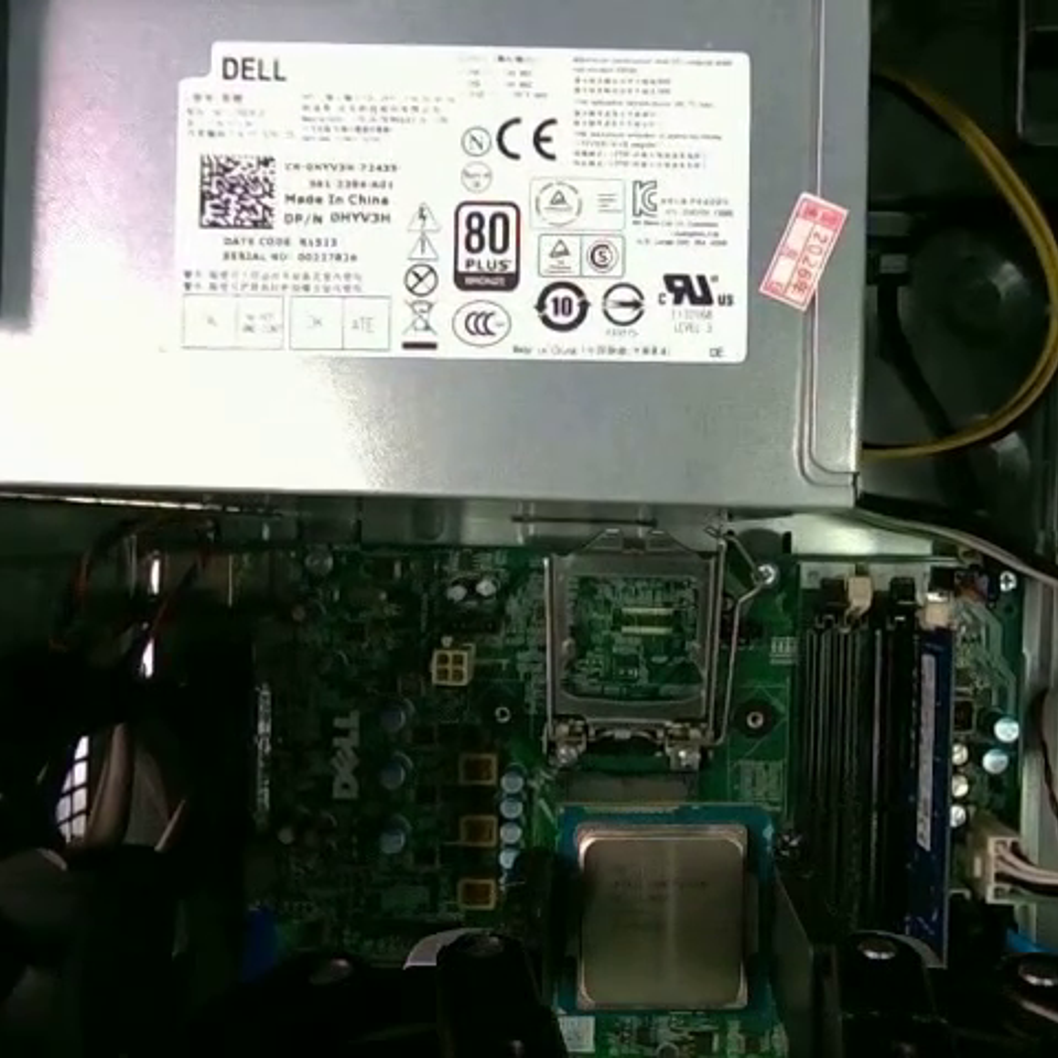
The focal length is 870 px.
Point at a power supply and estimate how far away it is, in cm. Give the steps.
Pixel: (395, 245)
Edge pixels: (4, 235), (861, 255)
Size in the image = √((861 - 4)² + (255 - 235)²) = 857 px
Physical size ≈ 11.6 cm
Distance = focal length × physical size / size in the image = 870 × 11.6 / 857 = 11.8 cm
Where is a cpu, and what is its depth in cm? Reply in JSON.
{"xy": [660, 913], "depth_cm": 15.0}
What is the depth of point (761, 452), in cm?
11.9
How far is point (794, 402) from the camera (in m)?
0.118
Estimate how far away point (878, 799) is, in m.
0.256
